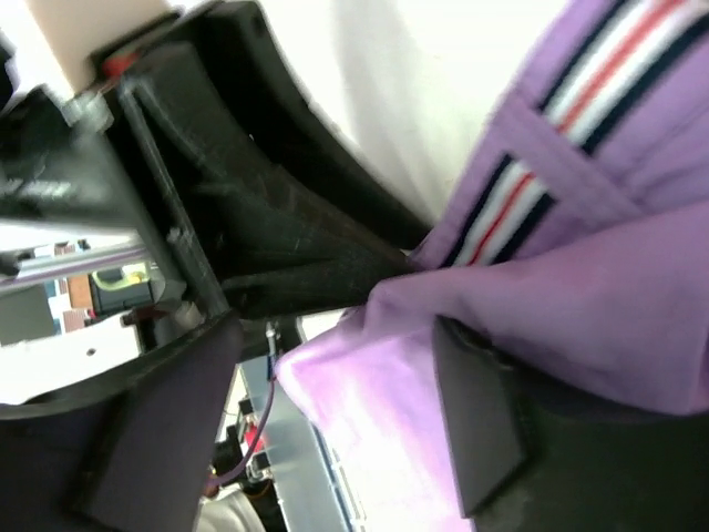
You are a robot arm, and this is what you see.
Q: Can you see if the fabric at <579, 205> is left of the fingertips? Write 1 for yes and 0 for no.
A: 0
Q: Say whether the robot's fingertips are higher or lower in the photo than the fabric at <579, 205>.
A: lower
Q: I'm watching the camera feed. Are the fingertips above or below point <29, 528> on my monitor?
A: above
